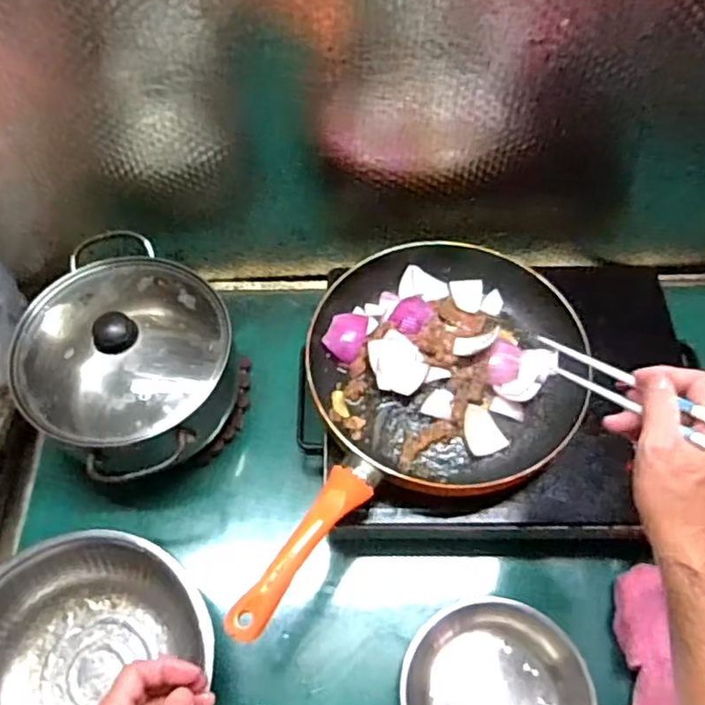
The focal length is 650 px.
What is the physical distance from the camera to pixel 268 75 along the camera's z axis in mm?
755

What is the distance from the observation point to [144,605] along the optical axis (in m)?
0.64

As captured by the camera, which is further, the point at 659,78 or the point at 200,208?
the point at 200,208

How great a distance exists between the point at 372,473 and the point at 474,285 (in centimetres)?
27.4

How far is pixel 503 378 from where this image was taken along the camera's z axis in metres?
0.68

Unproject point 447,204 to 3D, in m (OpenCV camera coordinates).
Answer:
(0.111, -0.171, 0.763)

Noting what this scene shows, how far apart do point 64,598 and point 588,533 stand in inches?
20.69

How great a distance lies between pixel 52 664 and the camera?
61.2 centimetres

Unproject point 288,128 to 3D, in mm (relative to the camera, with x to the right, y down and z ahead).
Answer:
(-76, -265, 779)

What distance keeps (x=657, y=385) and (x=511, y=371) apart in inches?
8.86

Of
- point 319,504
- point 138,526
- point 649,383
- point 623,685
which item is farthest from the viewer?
point 138,526

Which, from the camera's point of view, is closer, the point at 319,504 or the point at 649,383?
the point at 649,383

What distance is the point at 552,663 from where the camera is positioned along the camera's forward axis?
0.58m

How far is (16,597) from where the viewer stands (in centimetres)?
59.4

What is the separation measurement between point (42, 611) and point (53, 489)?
0.14 metres

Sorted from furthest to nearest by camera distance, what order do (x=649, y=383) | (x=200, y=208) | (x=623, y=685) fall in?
(x=200, y=208), (x=623, y=685), (x=649, y=383)

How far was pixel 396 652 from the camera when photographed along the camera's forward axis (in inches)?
24.26

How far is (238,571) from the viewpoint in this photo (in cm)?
65.7

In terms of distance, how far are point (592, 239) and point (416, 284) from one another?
0.843 ft

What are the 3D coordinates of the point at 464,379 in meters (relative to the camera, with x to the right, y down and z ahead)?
(0.117, 0.029, 0.677)

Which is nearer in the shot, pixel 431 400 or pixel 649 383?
pixel 649 383

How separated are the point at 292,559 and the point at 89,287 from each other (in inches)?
15.10

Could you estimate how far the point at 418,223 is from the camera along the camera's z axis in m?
0.78
